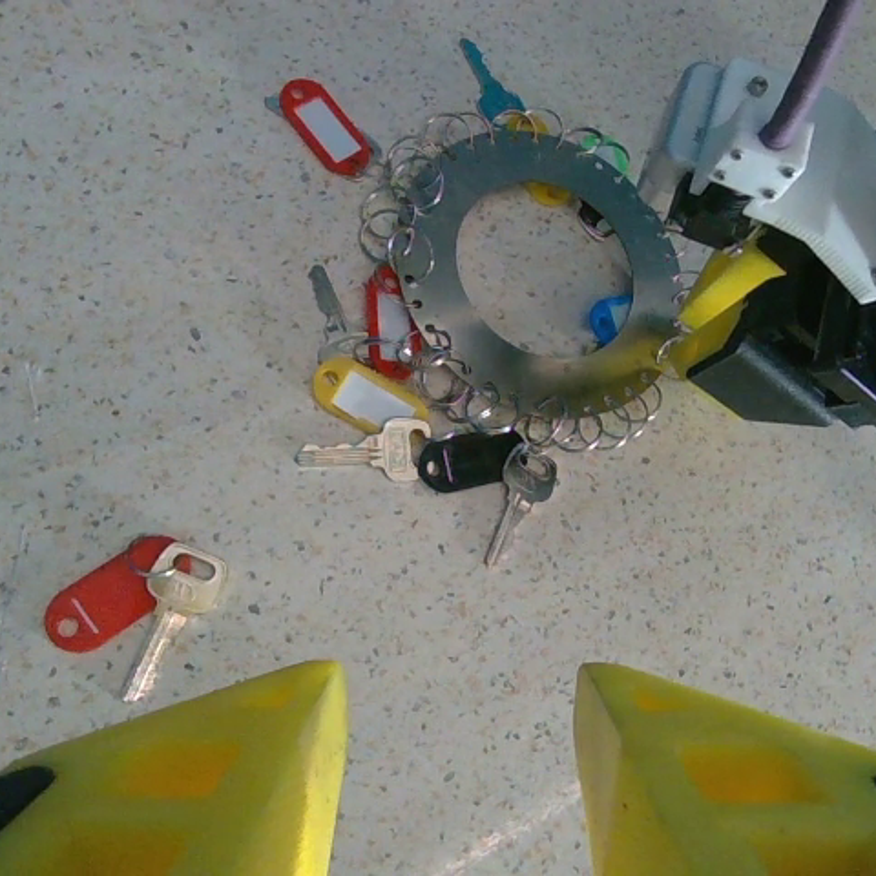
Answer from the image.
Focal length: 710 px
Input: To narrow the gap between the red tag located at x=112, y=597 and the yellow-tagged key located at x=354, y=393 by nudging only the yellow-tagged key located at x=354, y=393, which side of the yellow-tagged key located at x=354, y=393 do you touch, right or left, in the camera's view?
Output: right
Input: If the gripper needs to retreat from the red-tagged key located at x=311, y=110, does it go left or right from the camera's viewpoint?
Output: right
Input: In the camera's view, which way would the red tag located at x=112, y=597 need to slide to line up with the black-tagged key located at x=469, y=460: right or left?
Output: right
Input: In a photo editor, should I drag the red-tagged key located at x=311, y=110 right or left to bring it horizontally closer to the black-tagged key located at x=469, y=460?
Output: right
